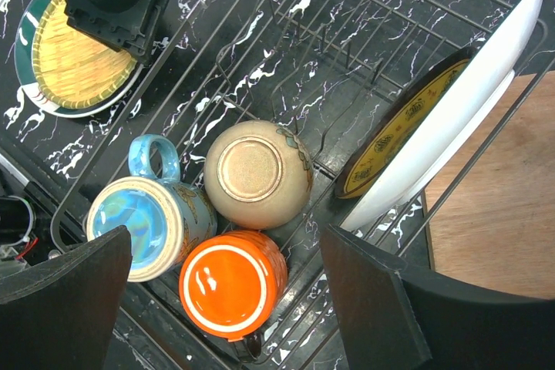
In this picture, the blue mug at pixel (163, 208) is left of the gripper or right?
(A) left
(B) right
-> A
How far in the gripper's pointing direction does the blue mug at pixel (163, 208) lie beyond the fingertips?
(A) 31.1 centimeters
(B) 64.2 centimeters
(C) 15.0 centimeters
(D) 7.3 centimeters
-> D
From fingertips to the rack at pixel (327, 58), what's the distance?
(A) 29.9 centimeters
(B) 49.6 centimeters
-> A
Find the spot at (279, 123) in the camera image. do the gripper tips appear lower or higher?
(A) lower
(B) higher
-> A
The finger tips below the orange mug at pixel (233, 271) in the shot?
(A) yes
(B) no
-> B
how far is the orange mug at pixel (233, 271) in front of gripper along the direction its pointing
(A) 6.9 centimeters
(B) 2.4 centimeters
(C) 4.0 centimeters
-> C
